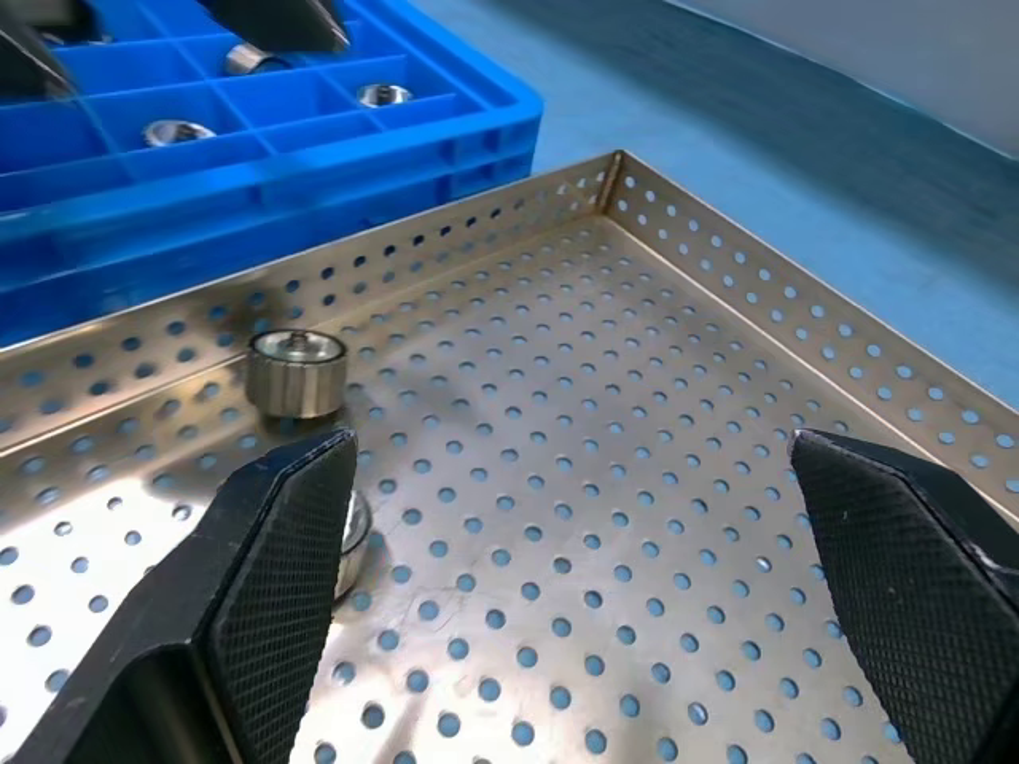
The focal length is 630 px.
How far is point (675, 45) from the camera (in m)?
0.563
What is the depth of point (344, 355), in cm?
22.7
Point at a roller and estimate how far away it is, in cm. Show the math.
Location: (171, 131)
Opposite edges: (143, 137), (201, 125)
Apparent span = √((201 - 143)² + (137 - 125)²) = 59 px
Real span ≈ 2.6 cm
Depth = focal length · real span / apparent span = 630 · 2.6 / 59 = 27.8 cm
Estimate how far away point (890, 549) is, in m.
0.075
